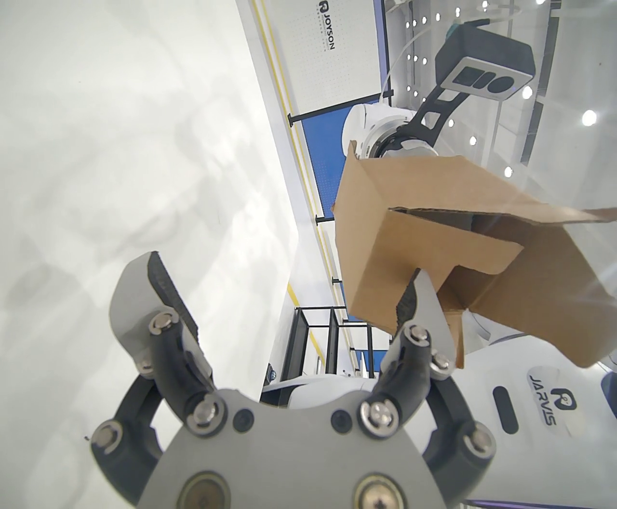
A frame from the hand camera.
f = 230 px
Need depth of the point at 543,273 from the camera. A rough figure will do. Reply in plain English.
11 cm.
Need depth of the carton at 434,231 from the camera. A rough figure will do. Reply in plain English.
11 cm.
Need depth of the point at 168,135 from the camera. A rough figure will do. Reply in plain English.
25 cm.
